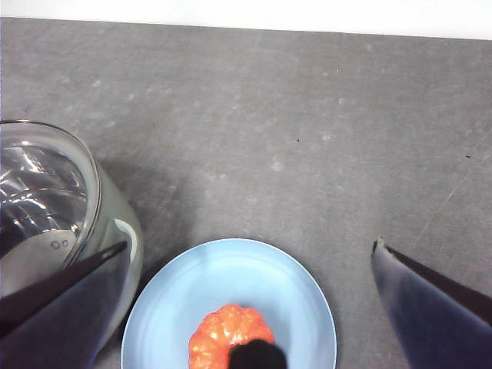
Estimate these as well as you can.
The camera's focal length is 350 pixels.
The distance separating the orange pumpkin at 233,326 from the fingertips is 0.190 m.
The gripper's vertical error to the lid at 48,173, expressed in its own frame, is 0.050 m down.
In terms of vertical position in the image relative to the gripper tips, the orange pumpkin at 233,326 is further down.
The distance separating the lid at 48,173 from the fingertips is 0.318 m.
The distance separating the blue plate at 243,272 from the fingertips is 0.258 m.
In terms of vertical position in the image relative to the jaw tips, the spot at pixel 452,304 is further down.
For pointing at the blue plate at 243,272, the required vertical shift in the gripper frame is down.
